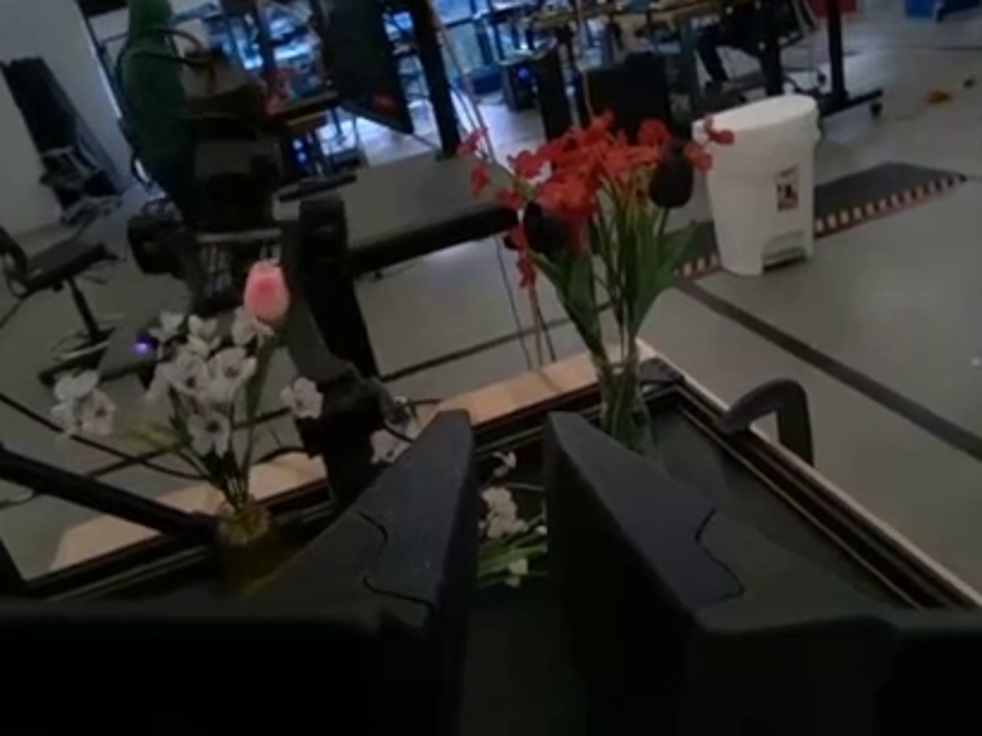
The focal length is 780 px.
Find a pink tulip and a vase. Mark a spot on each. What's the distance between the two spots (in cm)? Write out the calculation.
Pink tulip: pixel (266, 302), depth ~ 59.0 cm
Vase: pixel (249, 541), depth ~ 69.7 cm
Offset across the image ~ 21.6 cm
Depth offset = 69.7 - 59.0 = 10.7 cm
Total distance = sqrt(offset across the image**2 + depth offset**2) = sqrt(21.6**2 + 10.7**2) = 24.1 cm
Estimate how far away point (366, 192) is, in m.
1.58
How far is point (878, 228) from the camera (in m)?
3.20
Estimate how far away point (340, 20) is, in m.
1.36
